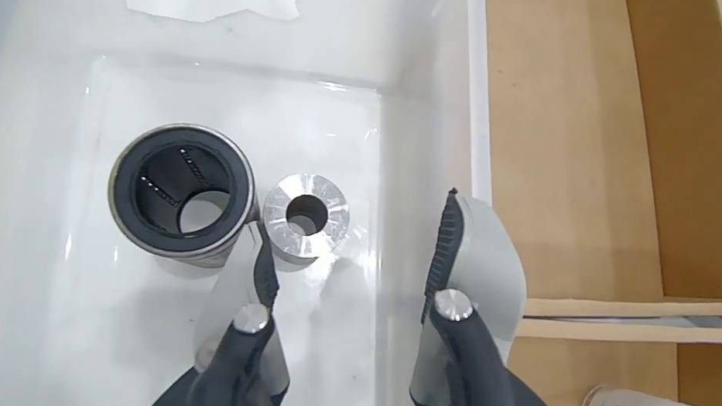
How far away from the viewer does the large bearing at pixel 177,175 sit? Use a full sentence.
The camera is separated from the large bearing at pixel 177,175 by 16.3 cm.
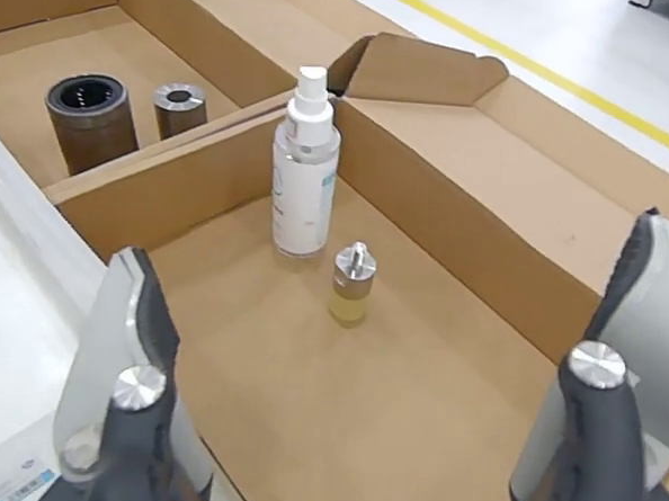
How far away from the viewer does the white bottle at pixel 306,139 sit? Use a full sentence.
The camera is separated from the white bottle at pixel 306,139 by 31.4 cm.
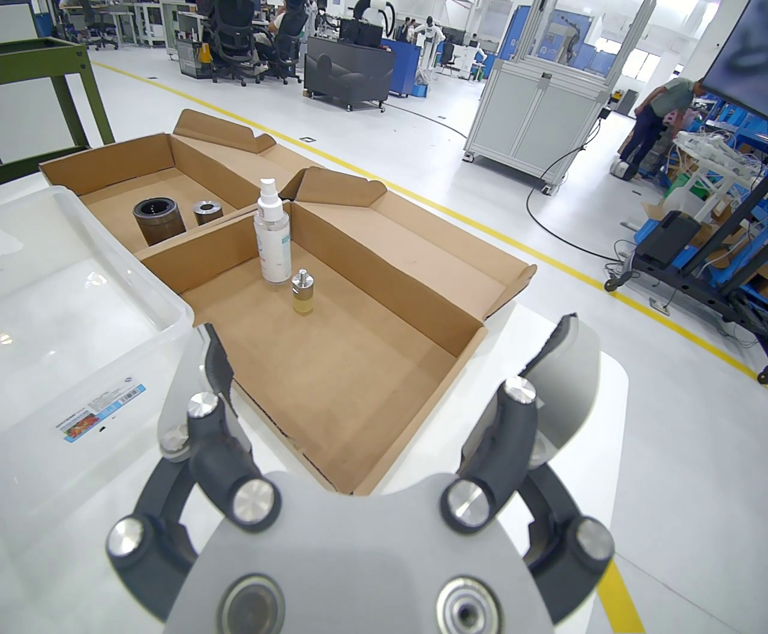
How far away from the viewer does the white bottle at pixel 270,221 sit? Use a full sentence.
The camera is separated from the white bottle at pixel 270,221 by 32.8 cm.
